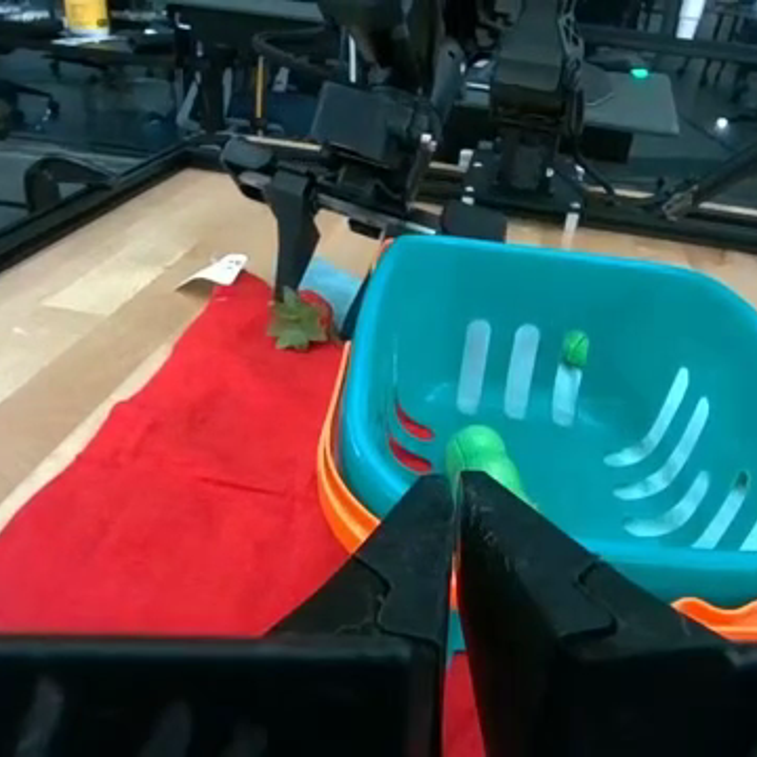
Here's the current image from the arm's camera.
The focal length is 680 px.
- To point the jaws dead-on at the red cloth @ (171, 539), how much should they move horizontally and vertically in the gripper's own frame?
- left by 9.9 centimeters / down by 9.5 centimeters
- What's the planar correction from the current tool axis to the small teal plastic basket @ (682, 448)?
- right by 12.5 centimeters / down by 8.0 centimeters
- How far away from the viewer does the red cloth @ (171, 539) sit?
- 27.2 centimeters
